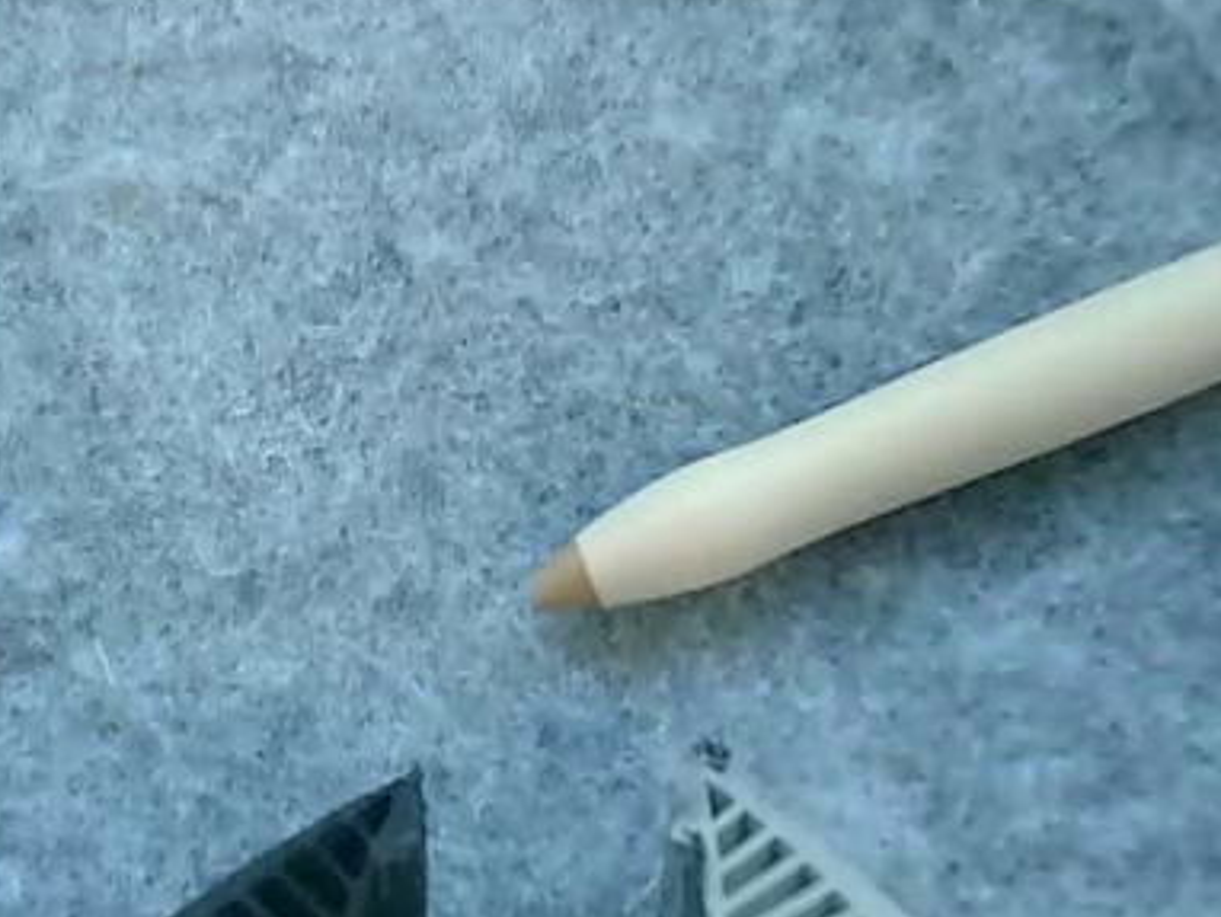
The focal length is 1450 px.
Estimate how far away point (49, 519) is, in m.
0.175
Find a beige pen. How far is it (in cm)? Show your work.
Position in the image: (1011, 404)
Edge pixels: (1000, 336), (1047, 451)
Size in the image = sqrt((1047 - 1000)^2 + (451 - 336)^2) = 124 px
Real size ≈ 1.3 cm
Distance from the camera = focal length * real size / size in the image = 1450 * 1.3 / 124 = 15.2 cm
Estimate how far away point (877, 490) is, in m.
0.149
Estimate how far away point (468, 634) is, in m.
0.165
